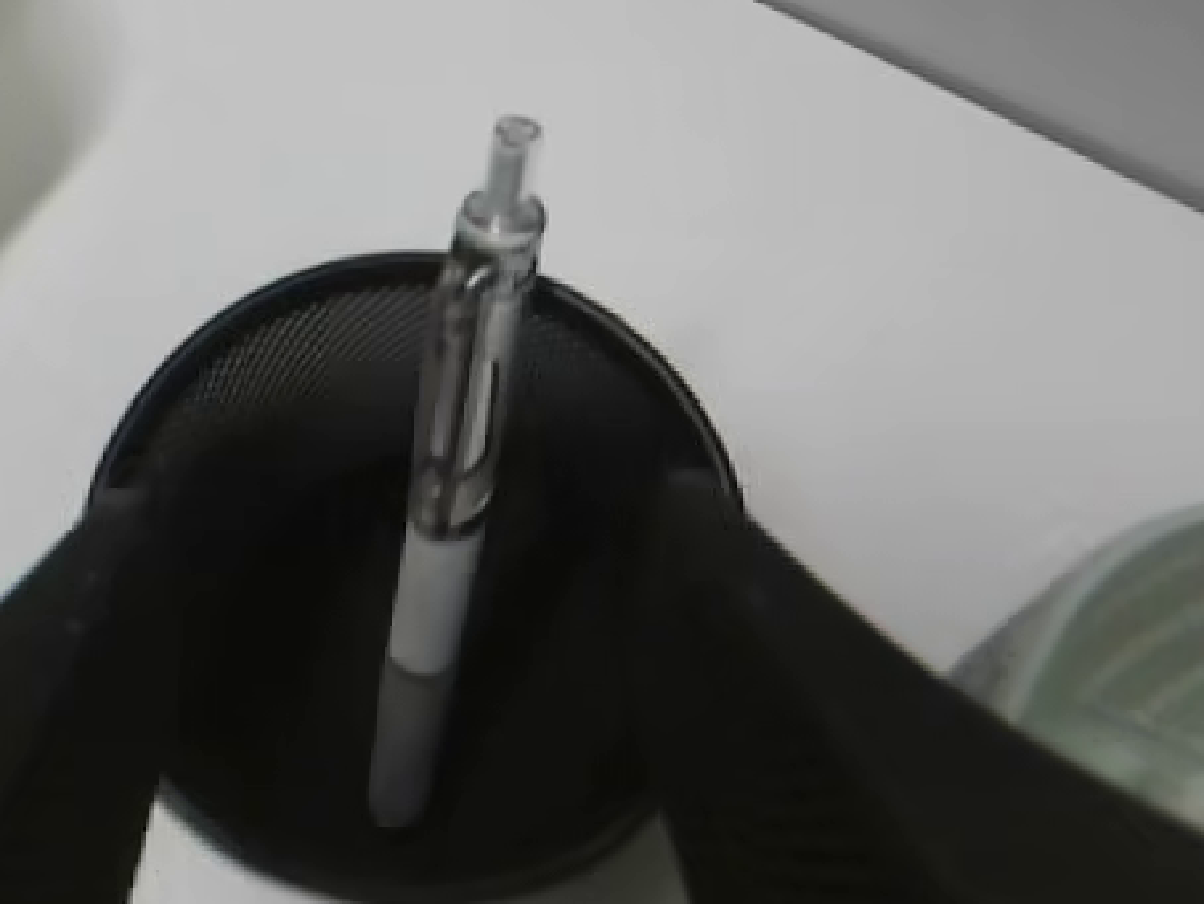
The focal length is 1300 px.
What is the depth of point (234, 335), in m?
0.18
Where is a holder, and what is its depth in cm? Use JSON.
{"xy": [163, 438], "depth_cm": 17.7}
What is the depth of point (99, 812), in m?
0.10
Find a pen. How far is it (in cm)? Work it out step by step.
Position in the image: (457, 497)
Opposite edges: (411, 463), (494, 480)
Apparent size = √((494 - 411)² + (480 - 463)²) = 85 px
Actual size ≈ 1.0 cm
Distance from the camera = focal length · actual size / apparent size = 1300 · 1.0 / 85 = 15.3 cm
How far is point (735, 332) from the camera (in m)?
0.28
